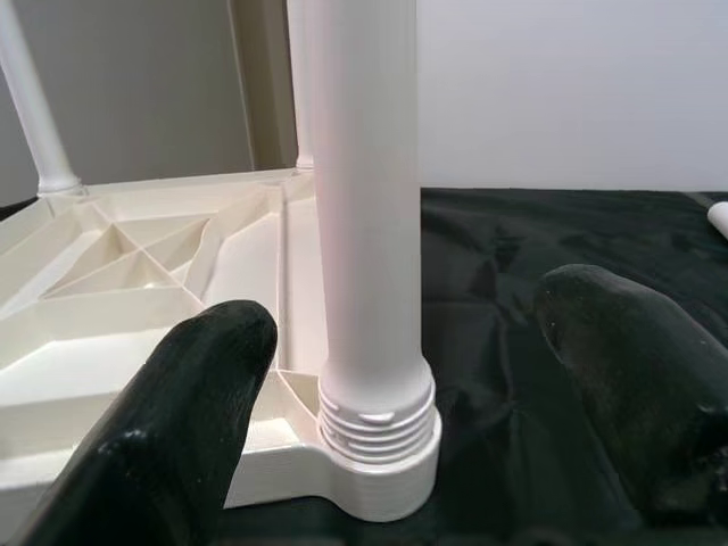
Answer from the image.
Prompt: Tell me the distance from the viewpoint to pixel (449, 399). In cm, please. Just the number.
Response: 28.1

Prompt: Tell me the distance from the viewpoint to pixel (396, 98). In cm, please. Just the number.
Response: 13.8

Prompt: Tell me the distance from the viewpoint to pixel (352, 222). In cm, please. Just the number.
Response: 15.2

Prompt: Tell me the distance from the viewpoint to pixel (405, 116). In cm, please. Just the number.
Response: 14.2

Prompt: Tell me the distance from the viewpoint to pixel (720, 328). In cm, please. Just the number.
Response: 33.8

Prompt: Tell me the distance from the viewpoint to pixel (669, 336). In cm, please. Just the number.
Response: 6.6

